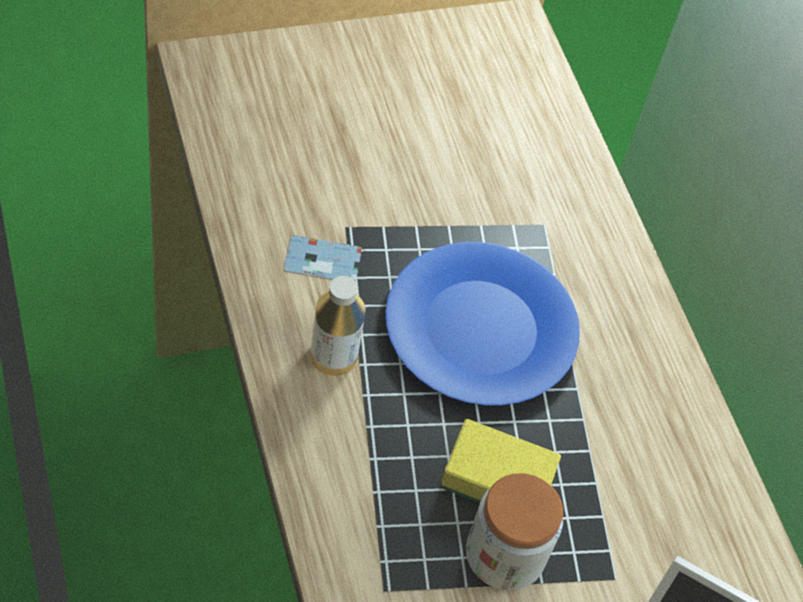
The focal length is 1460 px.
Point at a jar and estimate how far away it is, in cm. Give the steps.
Position in the image: (514, 531)
Opposite edges: (476, 516), (553, 546)
Span in pixels = sqrt((553 - 476)^2 + (546 - 516)^2) = 83 px
True span: about 8.3 cm
Distance from the camera = focal length * true span / span in pixels = 1460 * 8.3 / 83 = 146.0 cm
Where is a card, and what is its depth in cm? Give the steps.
Position in the image: (322, 258)
Opposite edges: (288, 252), (358, 265)
Span in pixels = sqrt((358 - 288)^2 + (265 - 252)^2) = 71 px
True span: about 8.5 cm
Distance from the camera = focal length * true span / span in pixels = 1460 * 8.5 / 71 = 174.8 cm
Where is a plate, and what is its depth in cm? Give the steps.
Position in the image: (482, 323)
Opposite edges: (390, 294), (575, 352)
Span in pixels = sqrt((575 - 390)^2 + (352 - 294)^2) = 194 px
True span: about 22.6 cm
Distance from the camera = focal length * true span / span in pixels = 1460 * 22.6 / 194 = 170.1 cm
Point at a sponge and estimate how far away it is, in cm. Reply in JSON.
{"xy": [492, 460], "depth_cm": 157.4}
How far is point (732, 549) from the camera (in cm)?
159.2
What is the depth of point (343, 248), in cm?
176.1
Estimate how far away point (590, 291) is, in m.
1.770
